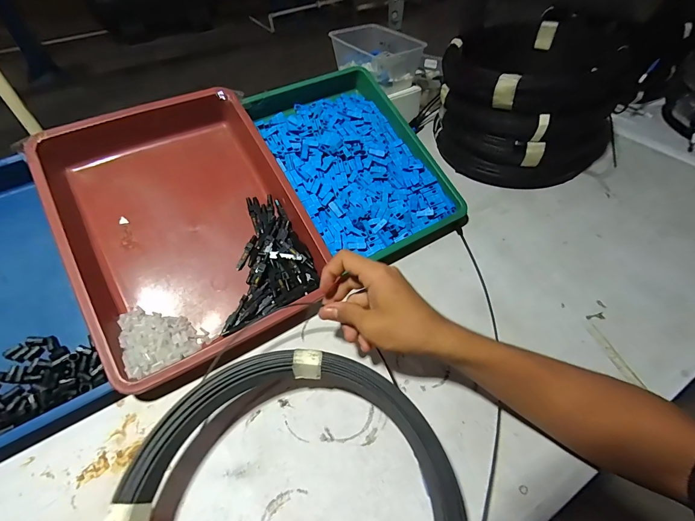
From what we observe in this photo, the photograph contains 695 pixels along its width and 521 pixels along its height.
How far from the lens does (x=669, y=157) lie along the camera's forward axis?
0.609 metres

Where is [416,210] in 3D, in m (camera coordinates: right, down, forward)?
(0.103, -0.074, 0.506)

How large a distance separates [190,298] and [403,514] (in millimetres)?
330

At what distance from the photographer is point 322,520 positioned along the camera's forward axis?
0.292 meters

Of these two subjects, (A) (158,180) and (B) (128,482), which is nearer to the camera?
(B) (128,482)

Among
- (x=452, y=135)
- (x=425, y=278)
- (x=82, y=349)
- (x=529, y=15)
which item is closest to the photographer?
(x=82, y=349)

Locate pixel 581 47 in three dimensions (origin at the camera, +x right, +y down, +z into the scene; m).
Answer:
(0.491, -0.446, 0.712)

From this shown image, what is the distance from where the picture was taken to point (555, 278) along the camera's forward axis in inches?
17.38

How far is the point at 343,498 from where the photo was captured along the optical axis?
301mm

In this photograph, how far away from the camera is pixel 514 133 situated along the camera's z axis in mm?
512

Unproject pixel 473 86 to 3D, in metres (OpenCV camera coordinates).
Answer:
(0.185, -0.254, 0.497)

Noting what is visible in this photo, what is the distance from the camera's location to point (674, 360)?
0.372 metres

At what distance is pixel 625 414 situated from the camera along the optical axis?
26.9 cm

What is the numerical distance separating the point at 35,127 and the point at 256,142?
0.362 m

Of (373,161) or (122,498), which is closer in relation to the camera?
(122,498)

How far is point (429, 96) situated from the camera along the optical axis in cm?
74.1

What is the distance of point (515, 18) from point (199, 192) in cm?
86.0

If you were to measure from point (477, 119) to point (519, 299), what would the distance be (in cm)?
28.4

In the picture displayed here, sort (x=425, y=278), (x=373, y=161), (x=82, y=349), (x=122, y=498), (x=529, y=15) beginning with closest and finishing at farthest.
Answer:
(x=122, y=498)
(x=82, y=349)
(x=425, y=278)
(x=373, y=161)
(x=529, y=15)

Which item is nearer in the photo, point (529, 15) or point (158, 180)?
point (158, 180)

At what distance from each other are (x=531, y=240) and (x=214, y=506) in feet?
1.637

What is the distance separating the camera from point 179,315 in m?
0.419

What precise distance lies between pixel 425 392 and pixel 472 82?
0.435m
